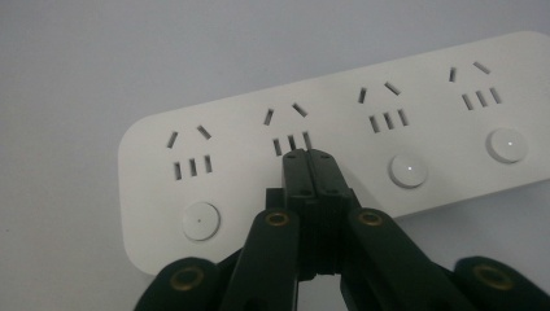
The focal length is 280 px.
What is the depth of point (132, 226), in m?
0.108
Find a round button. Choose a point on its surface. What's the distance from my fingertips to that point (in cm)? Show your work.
Where the fingertips would meet: pixel (296, 177), depth ≈ 11.2 cm
Round button: pixel (407, 171), depth ≈ 10.9 cm
Ahead = object depth − fingertip depth = 10.9 − 11.2 = -0.3 cm
Right of the fingertips ≈ 4.3 cm
Down from the fingertips ≈ -0.2 cm
Total distance = √(ahead² + right² + down²) = √((-0.3)² + 4.3² + (-0.2)²) = 4.3 cm
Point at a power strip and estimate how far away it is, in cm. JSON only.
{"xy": [337, 122], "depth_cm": 11.7}
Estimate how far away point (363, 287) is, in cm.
6.5
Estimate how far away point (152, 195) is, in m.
0.111
